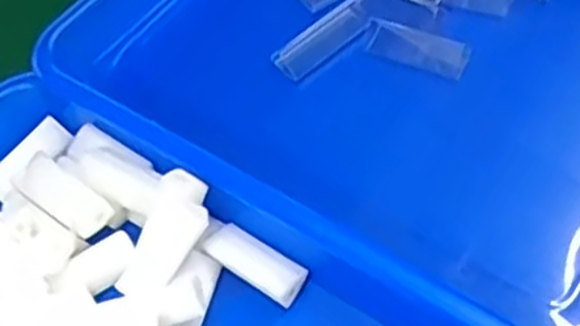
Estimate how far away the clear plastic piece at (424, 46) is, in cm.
42.2
